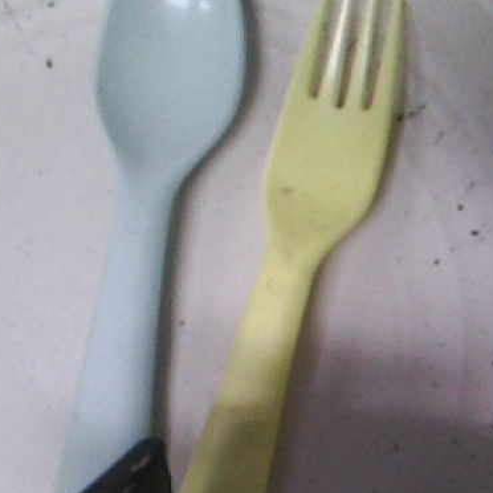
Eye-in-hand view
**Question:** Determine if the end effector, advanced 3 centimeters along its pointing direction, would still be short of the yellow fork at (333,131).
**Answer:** Yes

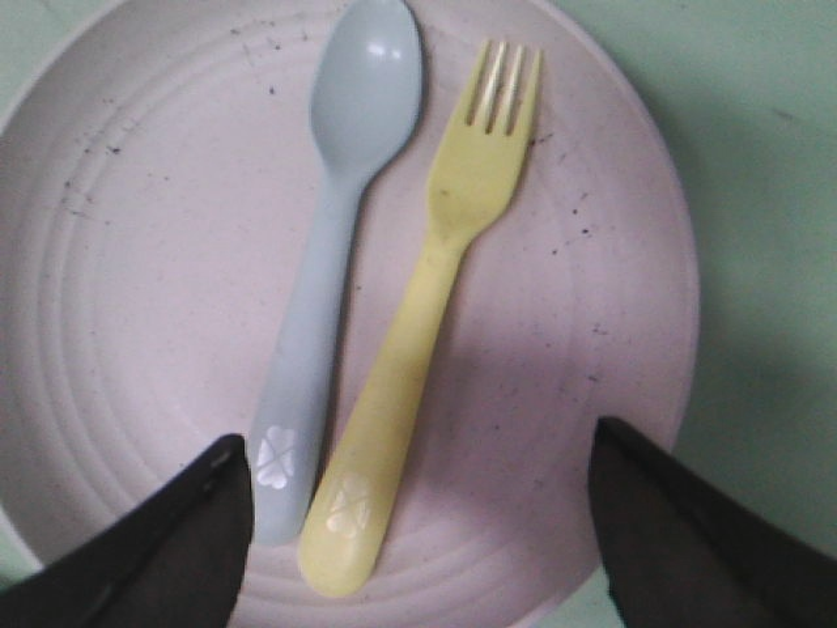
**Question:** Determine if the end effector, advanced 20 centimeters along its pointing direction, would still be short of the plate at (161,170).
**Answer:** No

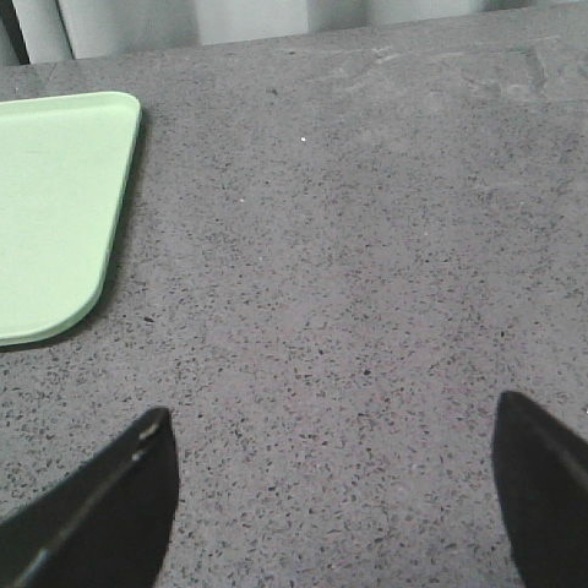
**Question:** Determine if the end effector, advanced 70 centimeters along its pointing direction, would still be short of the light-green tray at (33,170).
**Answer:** No

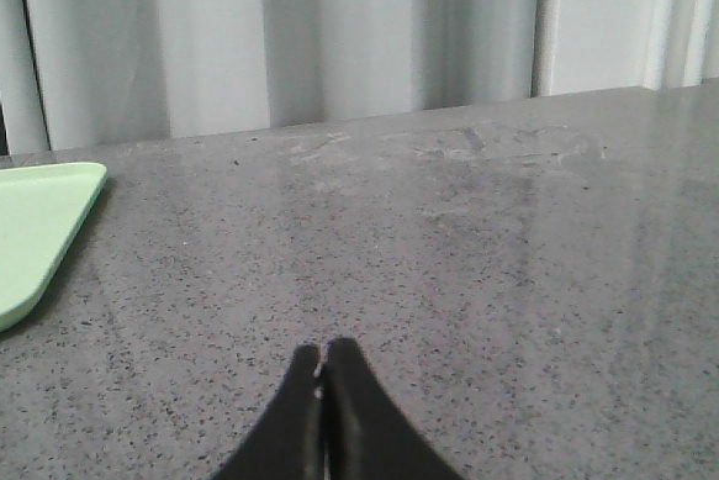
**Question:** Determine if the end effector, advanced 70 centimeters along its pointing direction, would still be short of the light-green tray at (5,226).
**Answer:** No

